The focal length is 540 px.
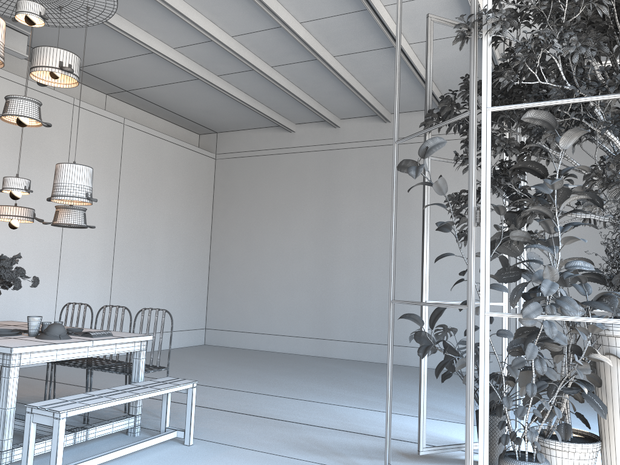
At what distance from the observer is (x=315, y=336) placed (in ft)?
31.7

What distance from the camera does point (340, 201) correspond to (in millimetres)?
9719

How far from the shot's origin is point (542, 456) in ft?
10.3

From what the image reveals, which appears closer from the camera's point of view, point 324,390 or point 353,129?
point 324,390

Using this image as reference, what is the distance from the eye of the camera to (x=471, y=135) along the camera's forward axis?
3.00 meters

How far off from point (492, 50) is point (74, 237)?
6.32 metres

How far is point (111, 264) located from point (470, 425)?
23.0ft

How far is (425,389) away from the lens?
12.9 ft

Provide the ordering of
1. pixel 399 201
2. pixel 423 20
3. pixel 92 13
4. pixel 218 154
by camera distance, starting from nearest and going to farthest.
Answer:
pixel 92 13
pixel 423 20
pixel 399 201
pixel 218 154

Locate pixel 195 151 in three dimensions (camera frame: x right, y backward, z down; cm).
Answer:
(-224, -1047, -159)

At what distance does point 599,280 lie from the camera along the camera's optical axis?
3366mm

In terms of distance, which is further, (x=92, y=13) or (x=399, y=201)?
(x=399, y=201)

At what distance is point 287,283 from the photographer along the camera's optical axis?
10016mm

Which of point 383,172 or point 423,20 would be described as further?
point 383,172

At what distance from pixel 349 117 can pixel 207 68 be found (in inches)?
118

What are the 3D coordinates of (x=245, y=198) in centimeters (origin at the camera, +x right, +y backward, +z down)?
(-128, -1064, -68)

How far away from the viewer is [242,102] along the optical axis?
8.80 m

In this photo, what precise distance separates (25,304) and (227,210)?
174 inches

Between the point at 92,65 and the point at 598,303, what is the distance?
7.38 m

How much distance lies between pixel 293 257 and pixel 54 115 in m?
4.61

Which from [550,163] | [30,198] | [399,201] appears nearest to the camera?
[30,198]

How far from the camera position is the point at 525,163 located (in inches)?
147

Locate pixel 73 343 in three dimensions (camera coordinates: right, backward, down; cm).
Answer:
(-162, -369, 76)
